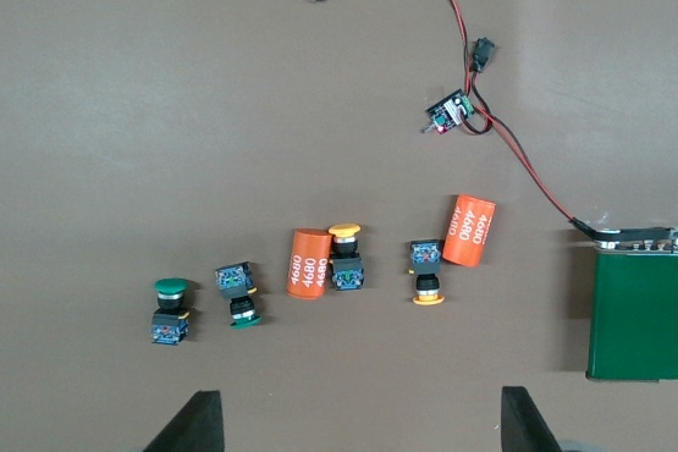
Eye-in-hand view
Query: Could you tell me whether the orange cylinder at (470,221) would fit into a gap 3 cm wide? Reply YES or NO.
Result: NO
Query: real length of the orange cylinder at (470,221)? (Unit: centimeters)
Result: 7.9 cm
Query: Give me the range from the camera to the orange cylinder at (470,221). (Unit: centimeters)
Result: 55.5 cm
